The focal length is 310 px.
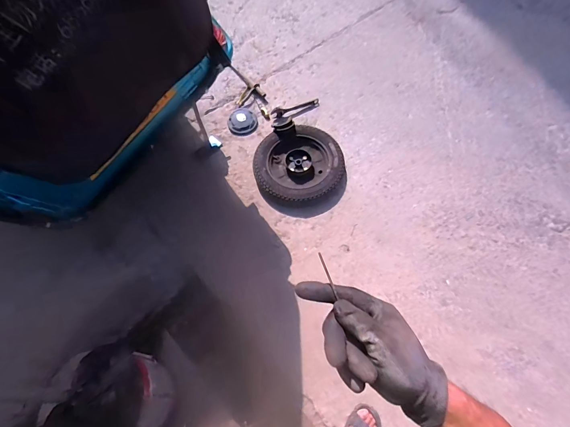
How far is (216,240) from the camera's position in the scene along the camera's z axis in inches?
59.10

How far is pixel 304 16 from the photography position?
2.179 m

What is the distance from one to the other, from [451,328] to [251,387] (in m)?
0.855

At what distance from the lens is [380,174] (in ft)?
5.209

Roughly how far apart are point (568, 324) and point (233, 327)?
141.9 centimetres

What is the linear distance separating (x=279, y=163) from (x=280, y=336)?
2.662ft

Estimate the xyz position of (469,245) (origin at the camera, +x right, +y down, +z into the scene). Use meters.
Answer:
(0.848, 0.145, 1.444)

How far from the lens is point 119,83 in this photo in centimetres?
87.9

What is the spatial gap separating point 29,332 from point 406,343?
57.91 inches

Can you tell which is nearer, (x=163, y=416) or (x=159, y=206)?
(x=163, y=416)

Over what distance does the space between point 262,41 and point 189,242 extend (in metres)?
1.431

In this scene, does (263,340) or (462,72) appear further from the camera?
(462,72)

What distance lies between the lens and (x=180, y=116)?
1736 mm

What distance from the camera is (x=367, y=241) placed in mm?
1448

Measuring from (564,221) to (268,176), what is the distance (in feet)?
4.707

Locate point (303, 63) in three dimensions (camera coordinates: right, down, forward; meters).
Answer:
(0.118, -0.944, 1.977)

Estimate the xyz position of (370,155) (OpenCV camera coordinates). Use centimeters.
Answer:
(44.7, -30.8, 165.3)

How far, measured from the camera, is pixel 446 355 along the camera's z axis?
1258mm

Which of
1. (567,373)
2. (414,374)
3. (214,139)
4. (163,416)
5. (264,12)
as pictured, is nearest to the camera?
(414,374)

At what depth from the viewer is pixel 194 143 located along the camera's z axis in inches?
67.39

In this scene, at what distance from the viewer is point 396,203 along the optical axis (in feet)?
5.014

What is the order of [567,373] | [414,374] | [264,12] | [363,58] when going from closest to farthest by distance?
1. [414,374]
2. [567,373]
3. [363,58]
4. [264,12]

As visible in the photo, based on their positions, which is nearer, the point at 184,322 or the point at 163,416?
the point at 163,416
